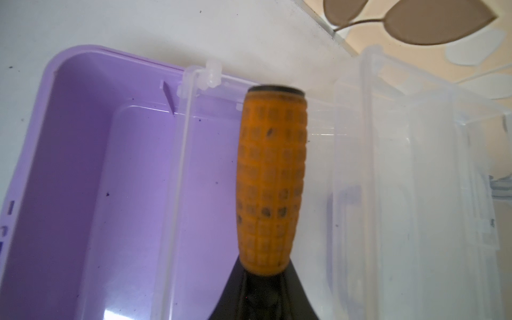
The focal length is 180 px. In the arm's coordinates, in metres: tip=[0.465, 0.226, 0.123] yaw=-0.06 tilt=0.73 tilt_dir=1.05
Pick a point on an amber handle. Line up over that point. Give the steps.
Amber handle: at (274, 116)
Spot straight below the gripper: (223, 223)
Gap right in the image ≈ -0.011 m, after correcting for the viewing angle (in raw pixels, the point is right of the landing spot)
Gap up in the image ≈ 0.055 m
Image right, in the arm's axes = (cos(yaw), sin(yaw)) = (cos(-0.06), sin(-0.06)) = (0.998, -0.060)
Image up, in the arm's axes = (-sin(yaw), cos(yaw)) = (0.060, 0.998)
Move = gap right × image right + gap up × image up = -0.011 × (0.998, -0.060) + 0.055 × (0.060, 0.998) = (-0.008, 0.056) m
Goal = tip + move = (0.465, 0.226) + (-0.008, 0.056) = (0.457, 0.282) m
Length of the move = √((-0.008)² + 0.056²) = 0.057 m
Lined up before the move (within 0.02 m)? 0.057 ≥ 0.02, so no
